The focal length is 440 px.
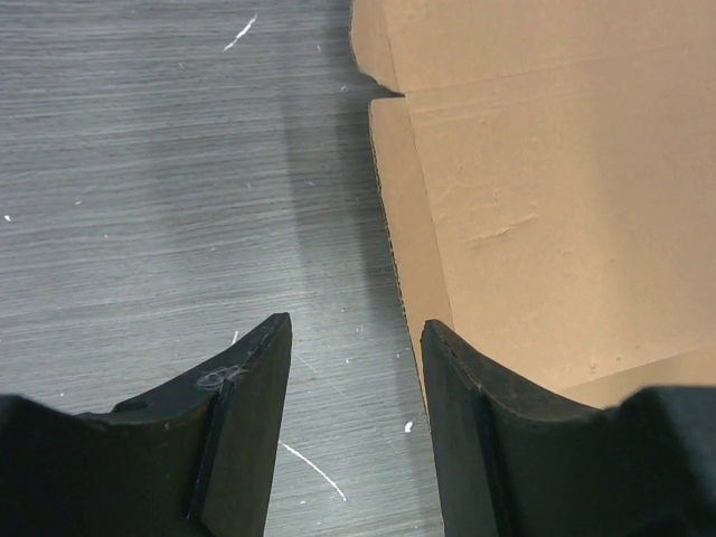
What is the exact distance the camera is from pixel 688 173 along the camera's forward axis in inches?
11.66

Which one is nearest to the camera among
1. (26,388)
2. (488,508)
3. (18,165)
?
(488,508)

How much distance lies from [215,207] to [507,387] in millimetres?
208

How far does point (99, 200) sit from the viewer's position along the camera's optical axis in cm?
23.9

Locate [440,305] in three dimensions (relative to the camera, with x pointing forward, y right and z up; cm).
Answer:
(26.3, 4.8, -2.1)

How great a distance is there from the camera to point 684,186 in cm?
29.7

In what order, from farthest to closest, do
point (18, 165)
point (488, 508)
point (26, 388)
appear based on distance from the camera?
point (26, 388) > point (18, 165) > point (488, 508)

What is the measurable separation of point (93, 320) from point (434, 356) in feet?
0.724

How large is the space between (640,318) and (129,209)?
0.327 m

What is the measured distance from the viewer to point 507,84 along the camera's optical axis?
0.261 metres

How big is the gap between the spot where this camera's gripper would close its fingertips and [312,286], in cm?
12.7

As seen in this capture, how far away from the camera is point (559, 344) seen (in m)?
0.283

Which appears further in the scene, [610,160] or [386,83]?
[610,160]

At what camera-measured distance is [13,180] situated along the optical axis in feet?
0.751

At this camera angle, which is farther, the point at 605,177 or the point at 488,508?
the point at 605,177

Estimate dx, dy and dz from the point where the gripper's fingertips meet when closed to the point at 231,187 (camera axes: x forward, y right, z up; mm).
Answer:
(100, -71, 64)

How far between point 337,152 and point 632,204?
7.87 inches

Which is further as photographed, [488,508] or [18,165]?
[18,165]

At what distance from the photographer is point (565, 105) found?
27.0 centimetres

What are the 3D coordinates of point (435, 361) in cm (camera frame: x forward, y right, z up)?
(12.0, 2.1, -2.5)

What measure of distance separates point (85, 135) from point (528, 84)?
0.253 m

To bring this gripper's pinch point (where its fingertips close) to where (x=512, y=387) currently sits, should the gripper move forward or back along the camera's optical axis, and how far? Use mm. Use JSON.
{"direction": "back", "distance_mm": 64}

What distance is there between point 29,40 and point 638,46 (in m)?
0.344

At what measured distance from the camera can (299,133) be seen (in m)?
0.249

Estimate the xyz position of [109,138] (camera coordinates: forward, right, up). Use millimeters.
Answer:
(232, -134, 71)

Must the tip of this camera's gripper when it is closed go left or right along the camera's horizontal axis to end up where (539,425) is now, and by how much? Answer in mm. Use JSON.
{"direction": "right", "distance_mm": 24}

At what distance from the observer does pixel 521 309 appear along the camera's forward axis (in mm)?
277
